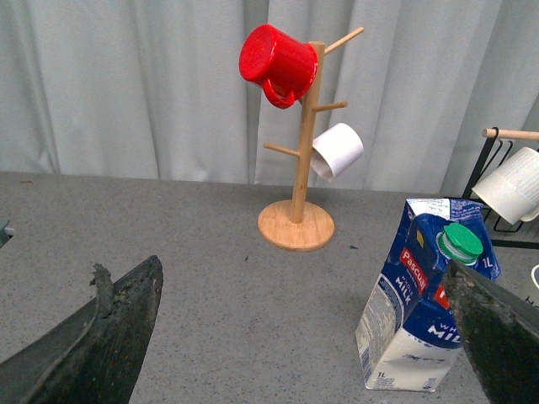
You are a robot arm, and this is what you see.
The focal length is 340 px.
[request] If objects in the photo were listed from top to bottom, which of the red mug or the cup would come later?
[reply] the cup
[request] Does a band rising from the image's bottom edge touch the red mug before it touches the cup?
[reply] no
